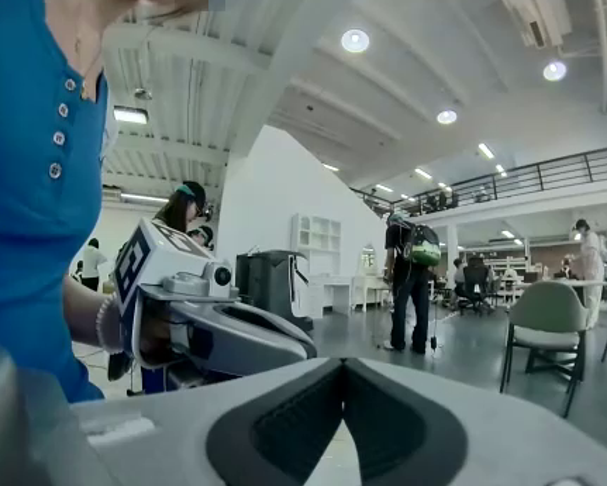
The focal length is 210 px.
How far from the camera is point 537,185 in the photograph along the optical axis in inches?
126.39

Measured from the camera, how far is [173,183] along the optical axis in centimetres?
428.8

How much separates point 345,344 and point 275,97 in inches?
104.03

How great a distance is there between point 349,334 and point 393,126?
724.1cm

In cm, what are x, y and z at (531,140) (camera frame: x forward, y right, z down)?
(327.3, 576.3, -286.6)

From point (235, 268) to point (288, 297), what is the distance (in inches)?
34.32

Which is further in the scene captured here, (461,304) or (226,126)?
(461,304)

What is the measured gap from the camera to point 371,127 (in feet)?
22.017

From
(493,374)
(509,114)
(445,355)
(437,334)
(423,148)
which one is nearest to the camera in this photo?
(493,374)

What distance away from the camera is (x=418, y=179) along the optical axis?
24.476ft

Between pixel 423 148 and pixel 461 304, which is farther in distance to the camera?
pixel 423 148

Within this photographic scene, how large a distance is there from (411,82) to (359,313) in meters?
6.298

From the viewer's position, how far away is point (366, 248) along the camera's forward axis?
15.813 feet

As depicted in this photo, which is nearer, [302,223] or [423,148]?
[302,223]

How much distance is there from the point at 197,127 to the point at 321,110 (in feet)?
16.192

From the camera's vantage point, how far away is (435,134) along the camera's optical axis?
18.908 feet

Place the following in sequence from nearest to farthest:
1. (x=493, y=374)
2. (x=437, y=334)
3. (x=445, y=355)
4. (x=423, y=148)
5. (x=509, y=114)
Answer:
(x=493, y=374) → (x=445, y=355) → (x=437, y=334) → (x=509, y=114) → (x=423, y=148)

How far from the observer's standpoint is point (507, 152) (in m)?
4.169

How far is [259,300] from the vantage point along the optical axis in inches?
98.88

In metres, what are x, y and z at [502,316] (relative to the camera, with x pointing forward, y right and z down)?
(2.842, 3.767, 1.426)

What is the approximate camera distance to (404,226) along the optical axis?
1.976 metres

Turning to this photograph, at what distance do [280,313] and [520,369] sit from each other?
97.85 inches

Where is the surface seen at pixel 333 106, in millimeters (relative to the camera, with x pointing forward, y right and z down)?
(5903, 768, -4228)
